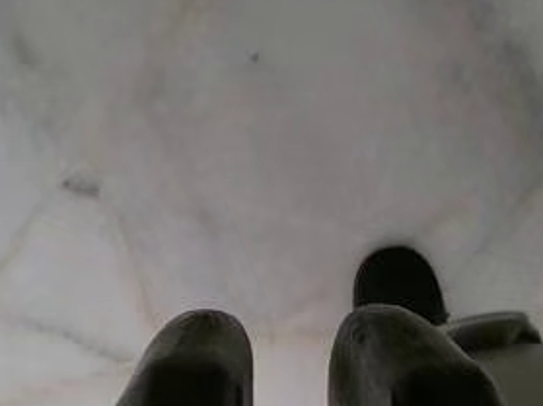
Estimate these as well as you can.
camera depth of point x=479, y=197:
66.0cm
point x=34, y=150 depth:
69.5cm
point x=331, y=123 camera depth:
67.4cm
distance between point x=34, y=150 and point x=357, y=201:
28.5cm
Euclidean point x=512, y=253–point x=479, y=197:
5.3cm
